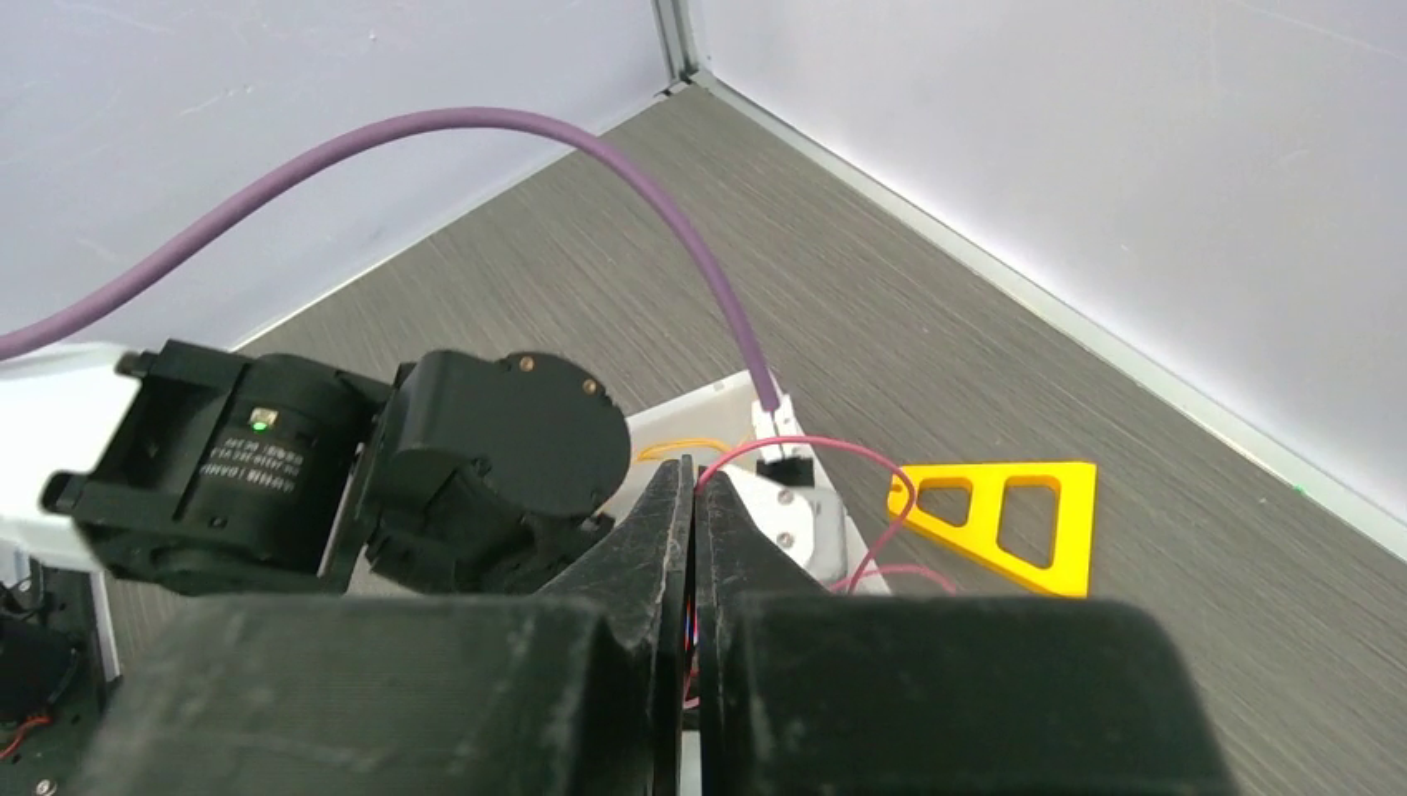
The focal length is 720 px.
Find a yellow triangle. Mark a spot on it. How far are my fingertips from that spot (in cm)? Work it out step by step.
Where the fingertips would meet: at (692, 481), depth ≈ 14.9 cm
Yellow triangle: at (1062, 579), depth ≈ 42.9 cm
Ahead = object depth - fingertip depth = 42.9 - 14.9 = 28.0 cm
Right of the fingertips ≈ 21.7 cm
Down from the fingertips ≈ 9.1 cm
Straight-line distance = √(ahead² + right² + down²) = √(28.0² + 21.7² + 9.1²) = 36.6 cm
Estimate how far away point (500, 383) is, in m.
0.214
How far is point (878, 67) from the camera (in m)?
0.598
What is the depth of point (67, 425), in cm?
20.9
